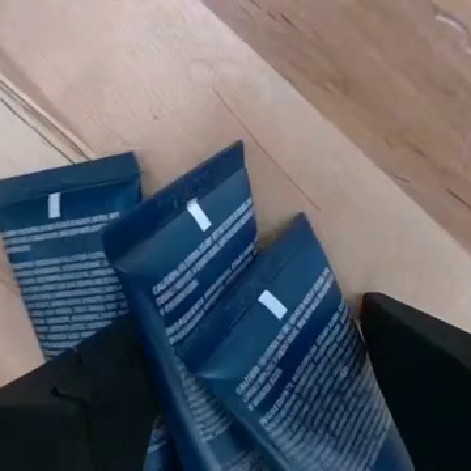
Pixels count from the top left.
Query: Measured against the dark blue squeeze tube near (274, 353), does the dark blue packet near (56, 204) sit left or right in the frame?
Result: left
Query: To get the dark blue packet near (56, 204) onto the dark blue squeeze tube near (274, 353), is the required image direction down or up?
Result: down
